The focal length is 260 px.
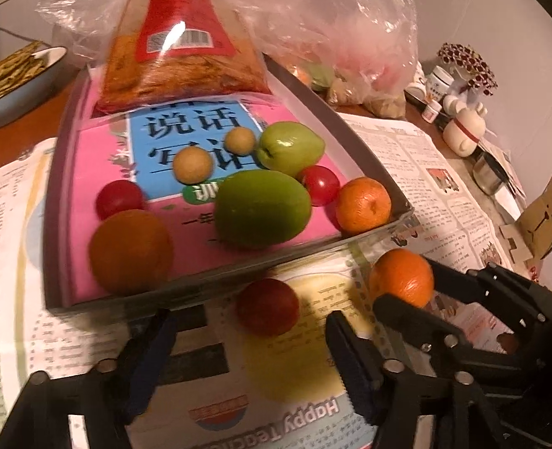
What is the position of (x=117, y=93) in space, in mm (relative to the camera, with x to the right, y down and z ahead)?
(-143, -127, 185)

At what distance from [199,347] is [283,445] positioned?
0.072 m

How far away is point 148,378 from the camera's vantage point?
0.071 metres

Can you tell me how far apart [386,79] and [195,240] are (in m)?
0.323

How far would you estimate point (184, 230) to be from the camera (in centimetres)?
14.5

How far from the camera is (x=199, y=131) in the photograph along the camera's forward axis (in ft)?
0.658

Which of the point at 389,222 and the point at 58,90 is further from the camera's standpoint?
the point at 58,90

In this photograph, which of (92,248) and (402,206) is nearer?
(92,248)

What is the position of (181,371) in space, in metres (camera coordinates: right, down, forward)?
(-0.047, 0.074, 0.109)

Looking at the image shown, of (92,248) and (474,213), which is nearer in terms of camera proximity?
(92,248)

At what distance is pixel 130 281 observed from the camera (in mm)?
91

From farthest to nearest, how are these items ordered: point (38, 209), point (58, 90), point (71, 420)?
point (58, 90) → point (38, 209) → point (71, 420)

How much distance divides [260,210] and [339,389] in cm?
11.0

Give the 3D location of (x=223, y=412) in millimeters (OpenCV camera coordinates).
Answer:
(-25, 94, 103)

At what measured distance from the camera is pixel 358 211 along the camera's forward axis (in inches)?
6.03

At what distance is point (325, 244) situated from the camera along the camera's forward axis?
0.165 meters

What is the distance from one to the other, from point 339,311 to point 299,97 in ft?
0.745

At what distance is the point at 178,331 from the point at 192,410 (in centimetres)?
4.3

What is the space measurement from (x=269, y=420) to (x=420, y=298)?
0.348ft

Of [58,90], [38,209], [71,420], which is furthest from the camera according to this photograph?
[58,90]

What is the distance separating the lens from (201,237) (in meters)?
0.146

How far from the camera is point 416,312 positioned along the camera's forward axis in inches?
4.39

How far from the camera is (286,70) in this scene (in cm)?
26.2
